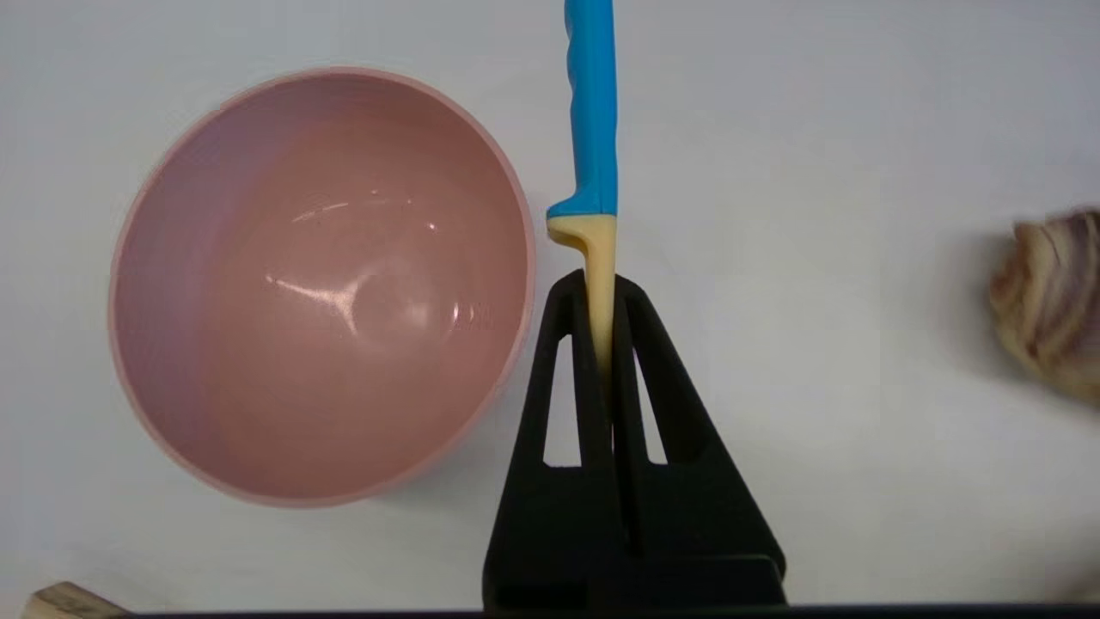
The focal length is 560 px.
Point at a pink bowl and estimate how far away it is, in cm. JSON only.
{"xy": [317, 284], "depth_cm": 24.5}
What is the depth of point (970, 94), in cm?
25.5
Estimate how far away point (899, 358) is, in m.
0.236
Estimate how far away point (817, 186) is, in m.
0.252
